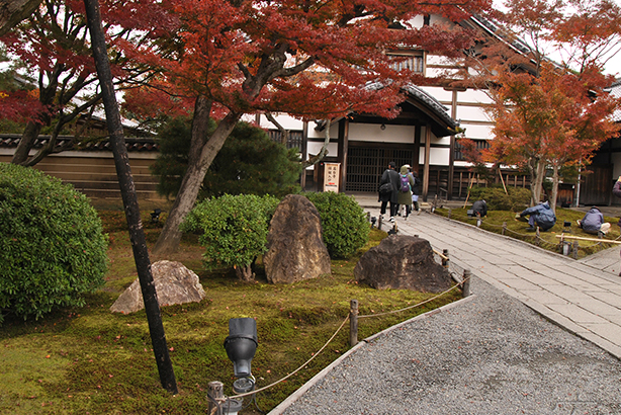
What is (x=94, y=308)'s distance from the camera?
207 inches

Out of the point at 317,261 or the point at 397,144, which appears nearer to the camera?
the point at 317,261

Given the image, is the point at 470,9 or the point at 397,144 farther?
the point at 397,144

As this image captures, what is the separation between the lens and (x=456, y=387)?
420 centimetres

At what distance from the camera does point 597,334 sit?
5.65 meters

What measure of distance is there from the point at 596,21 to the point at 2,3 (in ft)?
53.8

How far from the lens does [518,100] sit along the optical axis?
14640 millimetres

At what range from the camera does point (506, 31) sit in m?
17.0

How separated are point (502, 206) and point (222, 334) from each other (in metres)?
15.7

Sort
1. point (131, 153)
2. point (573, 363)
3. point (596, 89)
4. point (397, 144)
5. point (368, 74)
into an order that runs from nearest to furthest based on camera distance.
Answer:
point (573, 363)
point (368, 74)
point (131, 153)
point (596, 89)
point (397, 144)

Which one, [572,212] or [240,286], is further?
[572,212]

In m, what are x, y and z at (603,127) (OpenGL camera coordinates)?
(9.08, 2.51, -15.93)

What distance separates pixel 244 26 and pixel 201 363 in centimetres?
629

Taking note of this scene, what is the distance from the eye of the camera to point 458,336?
5383mm

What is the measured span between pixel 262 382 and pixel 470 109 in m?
19.5

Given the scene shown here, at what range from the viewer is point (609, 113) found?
52.7 ft

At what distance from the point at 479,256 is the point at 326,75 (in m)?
8.48

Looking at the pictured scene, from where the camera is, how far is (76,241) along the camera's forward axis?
467 cm

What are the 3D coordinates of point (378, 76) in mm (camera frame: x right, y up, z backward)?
(1222, 2374, -8940)

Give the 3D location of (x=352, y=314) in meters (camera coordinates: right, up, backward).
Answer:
(0.41, -1.05, -4.87)

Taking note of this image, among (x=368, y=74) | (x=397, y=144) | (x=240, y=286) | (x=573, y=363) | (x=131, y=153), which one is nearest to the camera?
(x=573, y=363)

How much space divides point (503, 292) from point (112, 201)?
10.9m

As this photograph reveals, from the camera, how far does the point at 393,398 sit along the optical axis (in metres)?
3.95
